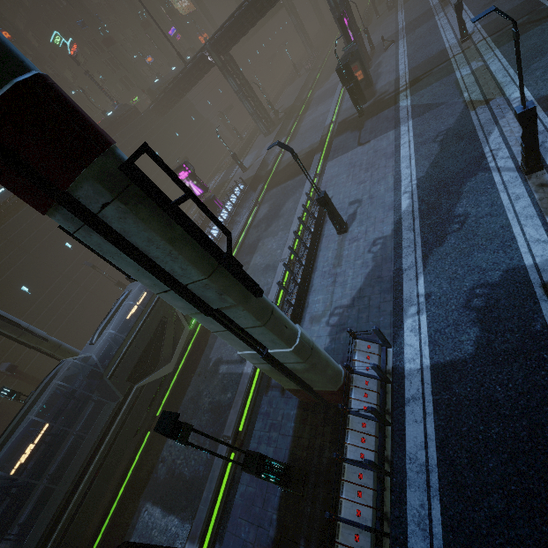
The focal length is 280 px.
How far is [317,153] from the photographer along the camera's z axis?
25.3 metres

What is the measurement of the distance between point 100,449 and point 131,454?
250 centimetres

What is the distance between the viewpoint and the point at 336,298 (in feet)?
40.2

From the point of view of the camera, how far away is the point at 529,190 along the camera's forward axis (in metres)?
10.1

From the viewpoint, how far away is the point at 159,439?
14886 mm

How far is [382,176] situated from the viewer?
16.2 m

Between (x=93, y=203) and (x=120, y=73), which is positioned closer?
(x=93, y=203)

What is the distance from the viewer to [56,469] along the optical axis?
1300 cm

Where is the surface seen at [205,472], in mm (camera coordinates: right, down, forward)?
(-2923, 8427, 11883)

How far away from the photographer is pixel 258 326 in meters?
6.55

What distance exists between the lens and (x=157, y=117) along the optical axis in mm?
40772

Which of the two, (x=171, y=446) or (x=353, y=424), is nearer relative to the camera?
(x=353, y=424)

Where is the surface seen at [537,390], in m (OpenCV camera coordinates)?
(6.18, 2.73, 6.65)

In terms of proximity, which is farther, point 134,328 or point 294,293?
point 134,328

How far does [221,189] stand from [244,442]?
3070 centimetres

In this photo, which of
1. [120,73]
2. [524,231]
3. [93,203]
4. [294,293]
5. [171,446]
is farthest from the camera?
[120,73]

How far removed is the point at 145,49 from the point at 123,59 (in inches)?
734

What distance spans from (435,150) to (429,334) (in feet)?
35.3

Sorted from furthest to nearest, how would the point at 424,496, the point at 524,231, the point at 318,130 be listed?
the point at 318,130
the point at 524,231
the point at 424,496

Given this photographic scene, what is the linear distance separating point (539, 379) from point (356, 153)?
56.5ft

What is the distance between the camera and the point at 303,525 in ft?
25.1

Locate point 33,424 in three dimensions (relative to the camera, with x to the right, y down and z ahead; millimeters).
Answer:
(-20248, 12662, 23543)

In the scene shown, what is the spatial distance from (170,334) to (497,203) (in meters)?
16.4
